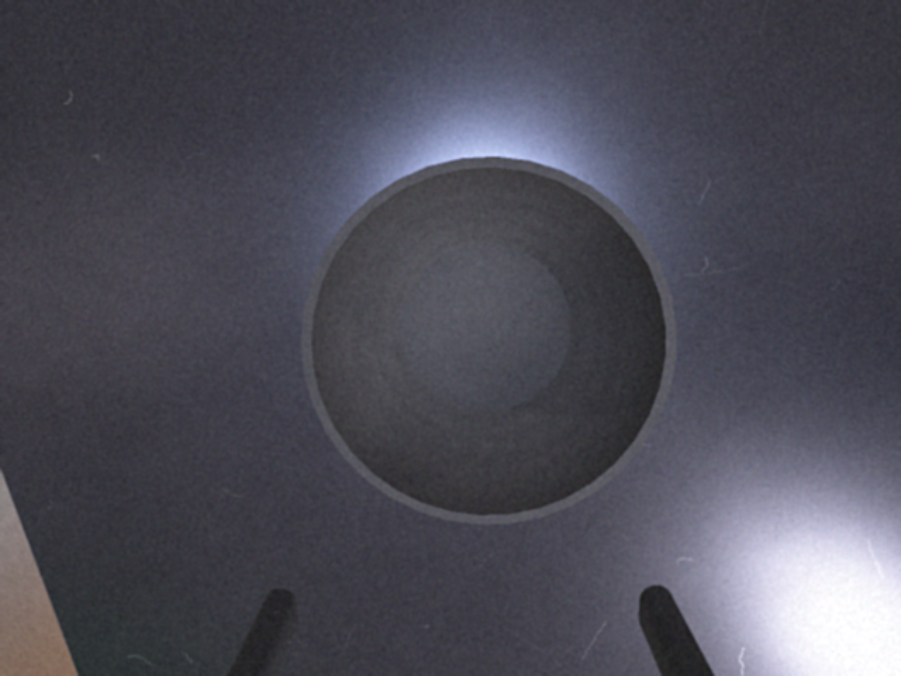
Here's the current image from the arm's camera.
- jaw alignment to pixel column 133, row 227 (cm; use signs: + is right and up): (-12, 6)
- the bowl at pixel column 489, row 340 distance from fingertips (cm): 12
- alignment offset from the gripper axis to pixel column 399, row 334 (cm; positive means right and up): (-2, 3)
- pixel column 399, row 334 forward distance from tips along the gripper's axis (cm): 12
